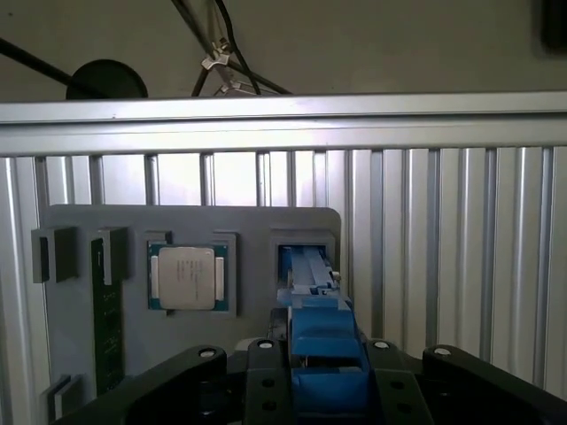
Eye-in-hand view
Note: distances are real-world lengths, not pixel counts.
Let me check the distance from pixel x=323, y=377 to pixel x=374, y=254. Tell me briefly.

The estimated distance from pixel x=374, y=254 to pixel x=323, y=377 is 16.7 cm.

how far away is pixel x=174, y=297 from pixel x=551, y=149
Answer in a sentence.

The vector from pixel x=551, y=149 to pixel x=174, y=297 has a length of 28.1 cm.

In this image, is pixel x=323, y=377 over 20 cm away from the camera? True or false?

False

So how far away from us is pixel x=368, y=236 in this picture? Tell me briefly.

In camera coordinates, pixel x=368, y=236 has a depth of 24.7 cm.

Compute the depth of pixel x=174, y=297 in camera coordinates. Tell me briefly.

Along the camera's viewing axis, pixel x=174, y=297 is 23.0 cm out.

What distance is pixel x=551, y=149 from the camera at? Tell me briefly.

Along the camera's viewing axis, pixel x=551, y=149 is 24.3 cm out.

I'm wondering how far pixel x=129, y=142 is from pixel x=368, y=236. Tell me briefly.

From pixel x=368, y=236 to pixel x=129, y=142 it is 18.1 cm.

